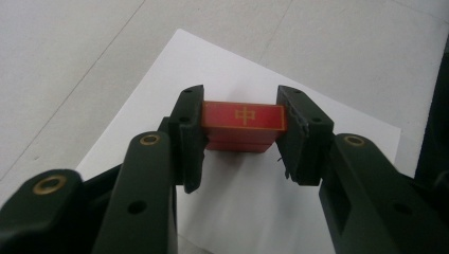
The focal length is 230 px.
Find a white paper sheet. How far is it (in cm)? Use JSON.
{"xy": [250, 214], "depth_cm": 11.7}
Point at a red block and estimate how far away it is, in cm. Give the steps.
Position in the image: (244, 126)
Edge pixels: (202, 125), (285, 129)
Span in the image = √((285 − 202)² + (129 − 125)²) = 83 px
Physical span ≈ 3.0 cm
Distance = focal length × physical span / span in the image = 230 × 3.0 / 83 = 8.3 cm
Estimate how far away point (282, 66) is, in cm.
14.6
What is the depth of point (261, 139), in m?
0.093
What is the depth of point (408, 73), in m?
0.148
